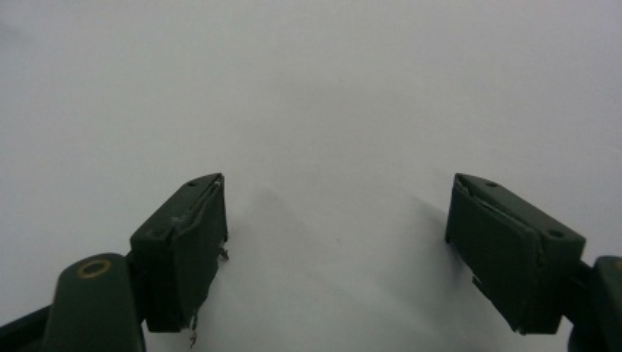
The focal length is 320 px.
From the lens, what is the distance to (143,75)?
0.142 metres

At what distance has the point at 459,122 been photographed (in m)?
0.131

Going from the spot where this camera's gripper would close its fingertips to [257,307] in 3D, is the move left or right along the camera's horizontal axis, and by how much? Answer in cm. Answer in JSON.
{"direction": "left", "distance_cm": 2.5}

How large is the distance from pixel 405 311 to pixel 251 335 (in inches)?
1.83

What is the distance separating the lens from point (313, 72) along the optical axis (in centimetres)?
14.4

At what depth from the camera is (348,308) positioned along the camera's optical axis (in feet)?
0.317

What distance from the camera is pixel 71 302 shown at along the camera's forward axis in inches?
2.02

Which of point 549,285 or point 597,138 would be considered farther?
point 597,138

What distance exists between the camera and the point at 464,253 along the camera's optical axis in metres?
0.083

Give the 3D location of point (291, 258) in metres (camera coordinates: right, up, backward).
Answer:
(-0.006, -0.027, -0.104)

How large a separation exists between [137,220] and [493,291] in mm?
108

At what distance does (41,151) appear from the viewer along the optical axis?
12.2 centimetres

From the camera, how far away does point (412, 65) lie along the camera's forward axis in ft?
0.484

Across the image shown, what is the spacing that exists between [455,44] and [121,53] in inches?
6.31

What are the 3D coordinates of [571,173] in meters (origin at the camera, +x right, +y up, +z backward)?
(0.099, 0.001, -0.120)

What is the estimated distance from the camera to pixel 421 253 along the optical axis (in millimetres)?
105

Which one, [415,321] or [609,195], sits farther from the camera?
[609,195]

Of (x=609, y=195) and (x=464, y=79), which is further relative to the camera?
(x=464, y=79)

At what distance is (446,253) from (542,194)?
0.149 feet

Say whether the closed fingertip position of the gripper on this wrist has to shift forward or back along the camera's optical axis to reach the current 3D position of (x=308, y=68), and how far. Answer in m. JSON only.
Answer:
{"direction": "forward", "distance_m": 0.033}

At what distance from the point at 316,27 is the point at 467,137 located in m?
0.090

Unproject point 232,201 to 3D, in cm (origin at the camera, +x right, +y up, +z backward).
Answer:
(-2.8, -0.9, -11.3)

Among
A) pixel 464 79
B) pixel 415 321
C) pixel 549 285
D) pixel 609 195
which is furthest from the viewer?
pixel 464 79

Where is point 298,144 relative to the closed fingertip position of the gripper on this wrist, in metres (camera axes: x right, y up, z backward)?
(-0.013, 0.019, -0.012)

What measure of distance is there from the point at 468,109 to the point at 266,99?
0.086 metres

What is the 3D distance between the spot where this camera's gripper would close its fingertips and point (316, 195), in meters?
0.007

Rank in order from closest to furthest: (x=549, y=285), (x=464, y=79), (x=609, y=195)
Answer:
1. (x=549, y=285)
2. (x=609, y=195)
3. (x=464, y=79)
